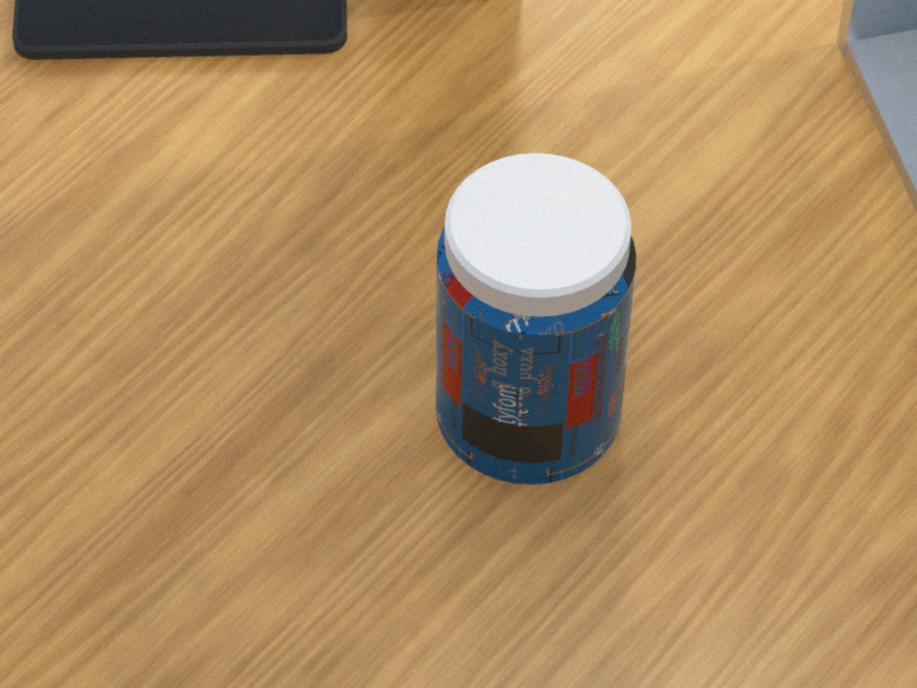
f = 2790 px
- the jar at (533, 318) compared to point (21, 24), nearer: The jar at (533, 318)
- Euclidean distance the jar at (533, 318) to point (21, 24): 33 cm
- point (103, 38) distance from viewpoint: 120 cm
